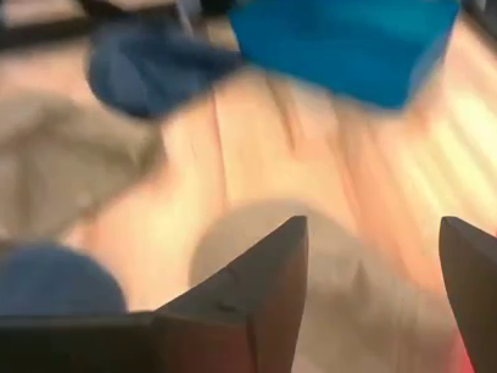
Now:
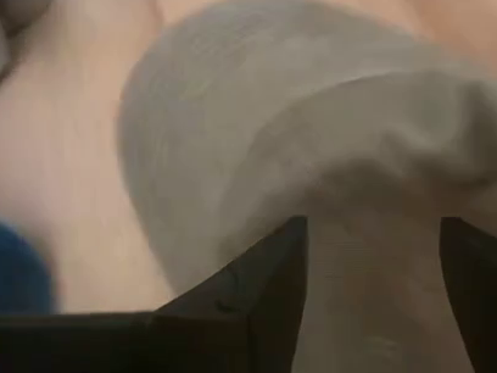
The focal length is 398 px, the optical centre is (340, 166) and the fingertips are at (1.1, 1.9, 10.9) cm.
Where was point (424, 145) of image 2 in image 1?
[337, 282]
